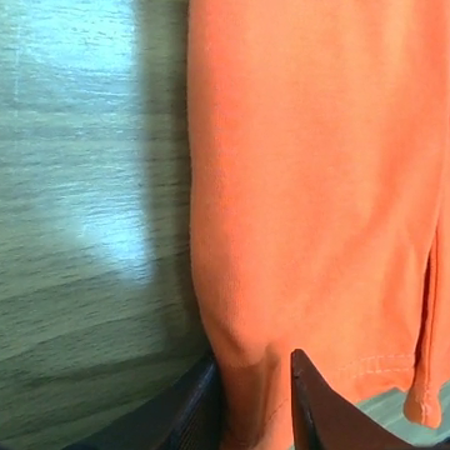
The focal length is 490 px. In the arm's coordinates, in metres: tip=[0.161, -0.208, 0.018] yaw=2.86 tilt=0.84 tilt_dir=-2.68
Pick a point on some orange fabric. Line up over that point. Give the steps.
Orange fabric: pixel (378, 135)
Spot straight below the gripper: (253, 360)
Error right in the image: about 0.052 m
Error up in the image: about 0.064 m
Image right, in the arm's axes = (cos(yaw), sin(yaw)) = (cos(2.86), sin(2.86)) = (-0.961, 0.278)
Image up, in the arm's axes = (-sin(yaw), cos(yaw)) = (-0.278, -0.961)
Move = error right * image right + error up * image up = 0.052 * (-0.961, 0.278) + 0.064 * (-0.278, -0.961) = (-0.068, -0.047) m
Target = tip + move = (0.161, -0.208) + (-0.068, -0.047) = (0.093, -0.255) m
Length of the move = sqrt((-0.068)^2 + (-0.047)^2) = 0.083 m
Already lined up (within 0.02 m)? 0.083 >= 0.02, so no
